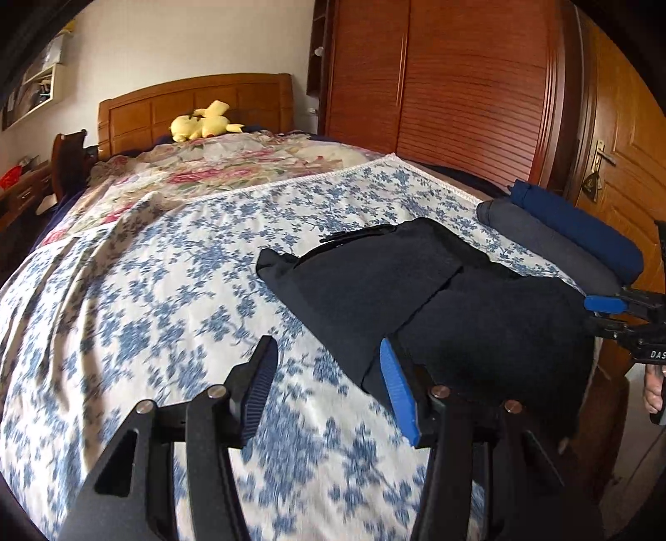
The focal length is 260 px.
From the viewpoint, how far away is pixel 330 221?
49.5cm

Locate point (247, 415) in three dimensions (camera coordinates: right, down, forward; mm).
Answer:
(-26, 43, 68)

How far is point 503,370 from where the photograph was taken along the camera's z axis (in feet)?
0.48

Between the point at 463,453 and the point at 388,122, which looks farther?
the point at 388,122

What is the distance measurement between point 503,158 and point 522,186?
0.40 m

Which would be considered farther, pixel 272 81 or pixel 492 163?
pixel 272 81

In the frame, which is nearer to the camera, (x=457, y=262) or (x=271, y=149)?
(x=457, y=262)

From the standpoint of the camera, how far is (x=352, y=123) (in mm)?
1297

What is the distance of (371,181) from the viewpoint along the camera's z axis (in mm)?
715

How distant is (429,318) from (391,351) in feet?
0.36

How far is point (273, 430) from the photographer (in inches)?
6.77

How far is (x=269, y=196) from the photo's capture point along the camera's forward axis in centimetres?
59.2

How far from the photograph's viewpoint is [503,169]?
67.3 cm

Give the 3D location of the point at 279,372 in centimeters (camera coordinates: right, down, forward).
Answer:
(-4.7, 8.9, 22.3)

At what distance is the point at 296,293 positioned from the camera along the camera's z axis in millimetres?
264

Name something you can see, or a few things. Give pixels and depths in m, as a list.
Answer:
- blue-flowered cotton bedspread [167, 291]: 0.305 m

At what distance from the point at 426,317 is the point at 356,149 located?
887mm

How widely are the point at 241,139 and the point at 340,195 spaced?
3.418 feet
